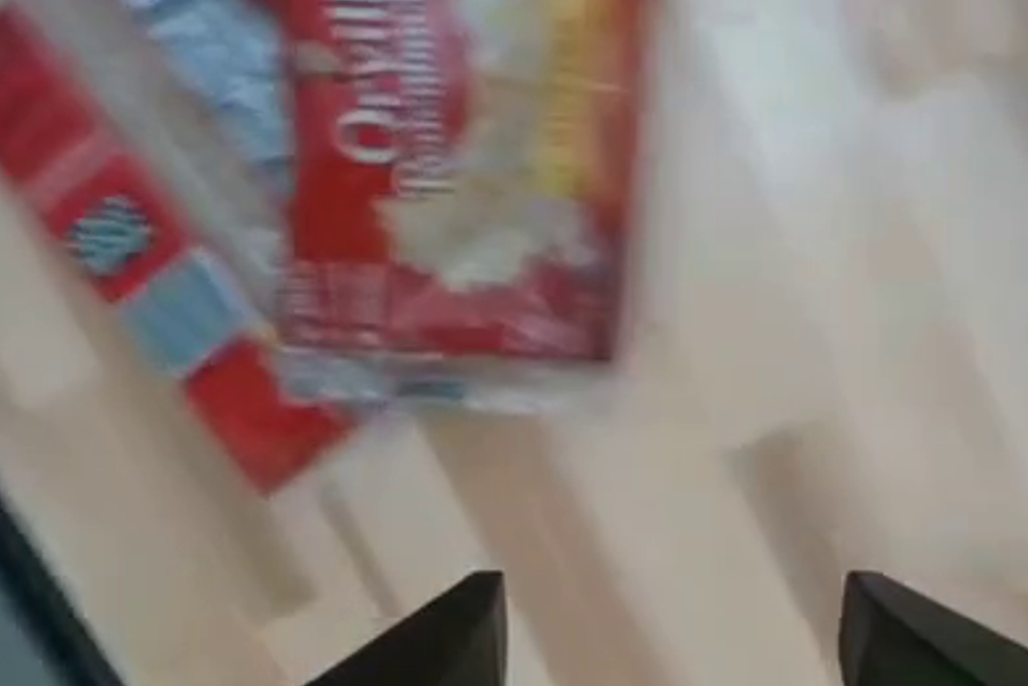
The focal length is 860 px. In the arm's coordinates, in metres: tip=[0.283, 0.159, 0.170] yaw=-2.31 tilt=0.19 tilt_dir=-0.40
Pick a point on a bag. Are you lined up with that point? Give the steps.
Bag: at (458, 201)
Going straight down, the gripper lands at: (660, 427)
Error right in the picture: about -0.062 m
Error up in the picture: about 0.069 m
Picture right, in the arm's axes = (cos(yaw), sin(yaw)) = (cos(-2.31), sin(-2.31)) = (-0.674, -0.739)
Picture up, in the arm's axes = (-sin(yaw), cos(yaw)) = (0.739, -0.674)
Move = error right * picture right + error up * picture up = -0.062 * (-0.674, -0.739) + 0.069 * (0.739, -0.674) = (0.093, -0.001) m
Goal = tip + move = (0.283, 0.159) + (0.093, -0.001) = (0.376, 0.158) m
Distance to move = sqrt(0.093^2 + (-0.001)^2) = 0.093 m
Lined up (within 0.02 m)? 0.093 >= 0.02, so no
